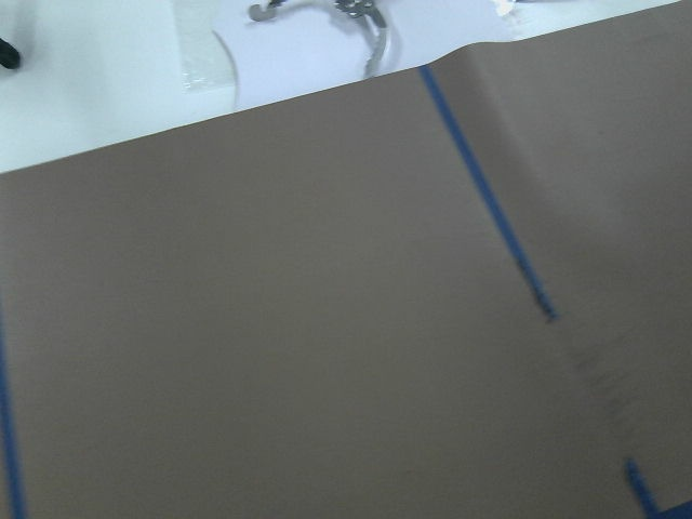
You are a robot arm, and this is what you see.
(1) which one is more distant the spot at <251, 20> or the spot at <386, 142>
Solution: spot at <251, 20>
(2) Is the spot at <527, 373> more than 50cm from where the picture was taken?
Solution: no
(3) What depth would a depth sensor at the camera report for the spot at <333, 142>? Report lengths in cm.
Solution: 43.8
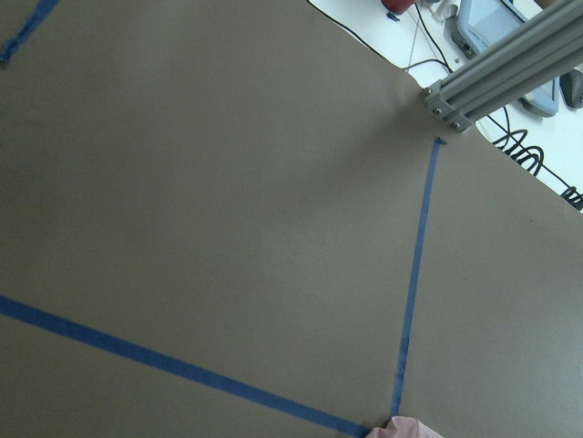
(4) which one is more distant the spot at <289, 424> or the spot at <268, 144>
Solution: spot at <268, 144>
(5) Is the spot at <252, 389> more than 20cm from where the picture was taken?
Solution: yes
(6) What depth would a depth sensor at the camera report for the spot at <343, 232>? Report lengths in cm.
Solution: 40.4
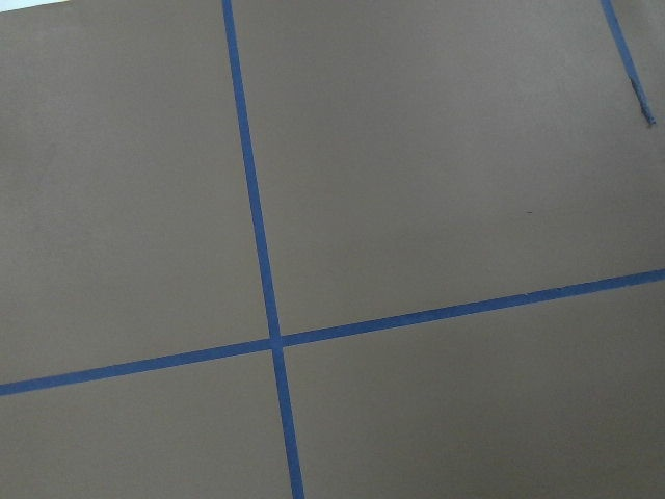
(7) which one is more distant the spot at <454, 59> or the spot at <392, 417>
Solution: spot at <454, 59>
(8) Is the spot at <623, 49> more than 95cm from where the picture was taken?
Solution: no
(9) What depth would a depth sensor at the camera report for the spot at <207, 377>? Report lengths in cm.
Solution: 43.7
